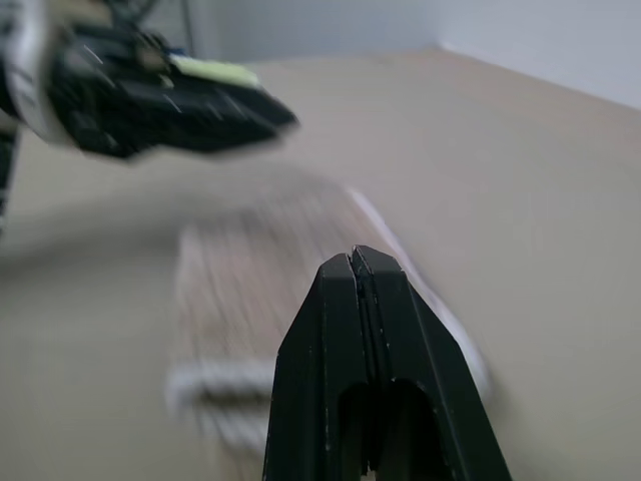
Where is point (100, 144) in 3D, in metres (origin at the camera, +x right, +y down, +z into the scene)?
(-0.106, -0.046, 0.193)

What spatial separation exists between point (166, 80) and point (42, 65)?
55mm

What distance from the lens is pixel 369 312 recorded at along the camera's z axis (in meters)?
0.069

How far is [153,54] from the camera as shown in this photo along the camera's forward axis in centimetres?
18.6

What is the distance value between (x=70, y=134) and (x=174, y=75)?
0.060 meters

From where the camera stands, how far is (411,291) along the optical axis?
7.4 centimetres

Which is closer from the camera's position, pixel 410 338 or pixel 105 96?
pixel 410 338

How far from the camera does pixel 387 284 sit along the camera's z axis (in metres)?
0.074

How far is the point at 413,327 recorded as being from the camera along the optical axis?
0.216 ft

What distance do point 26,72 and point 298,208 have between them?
0.182 metres

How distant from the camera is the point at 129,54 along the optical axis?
7.10 inches

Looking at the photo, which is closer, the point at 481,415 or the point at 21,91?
the point at 481,415

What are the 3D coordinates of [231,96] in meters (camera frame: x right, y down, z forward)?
(-0.039, -0.065, 0.181)

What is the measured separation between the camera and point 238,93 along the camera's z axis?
18.3 centimetres

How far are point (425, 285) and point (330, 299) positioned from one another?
18.4 centimetres

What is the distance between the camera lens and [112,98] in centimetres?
17.9

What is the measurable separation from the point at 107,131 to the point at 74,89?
0.022 m

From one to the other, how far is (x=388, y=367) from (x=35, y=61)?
0.205 m

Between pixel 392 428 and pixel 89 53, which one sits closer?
pixel 392 428

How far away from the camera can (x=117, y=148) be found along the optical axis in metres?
0.195

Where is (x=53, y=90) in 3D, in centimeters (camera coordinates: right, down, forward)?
(-12.2, -6.9, 18.1)
